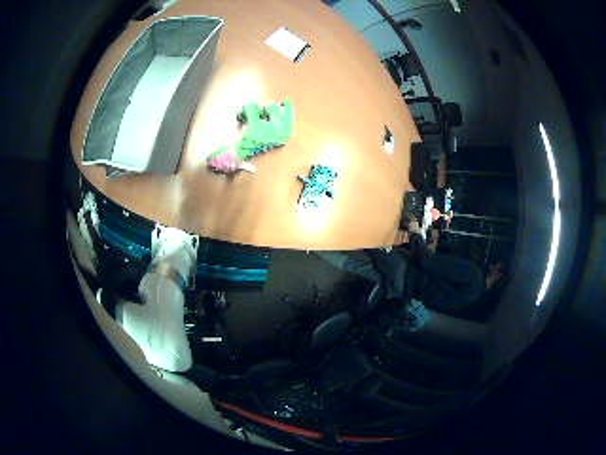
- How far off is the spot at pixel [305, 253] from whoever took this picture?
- Around 145.2 cm
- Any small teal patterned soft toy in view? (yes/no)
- Yes
